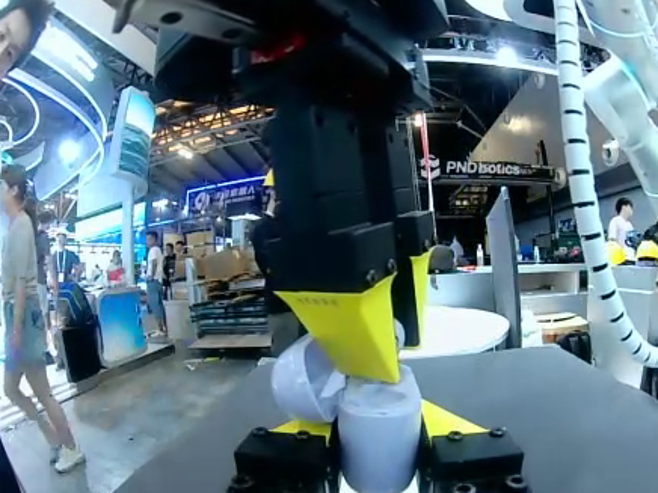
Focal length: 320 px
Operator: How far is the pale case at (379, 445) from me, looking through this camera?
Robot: 3.0 inches.
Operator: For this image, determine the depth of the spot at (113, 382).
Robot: 87.8 inches.
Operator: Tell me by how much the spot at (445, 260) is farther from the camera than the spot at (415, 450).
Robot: 51.0 inches.
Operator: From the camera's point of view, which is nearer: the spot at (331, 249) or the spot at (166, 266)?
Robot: The spot at (331, 249).
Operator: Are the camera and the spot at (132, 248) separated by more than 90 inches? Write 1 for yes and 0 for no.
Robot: 1
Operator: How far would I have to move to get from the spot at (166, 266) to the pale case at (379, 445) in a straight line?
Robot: 186.8 inches.
